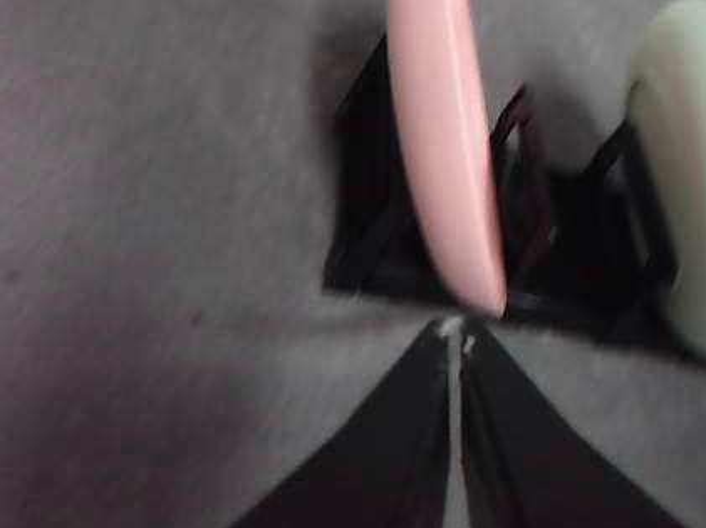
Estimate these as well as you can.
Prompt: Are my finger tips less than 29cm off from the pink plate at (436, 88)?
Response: Yes.

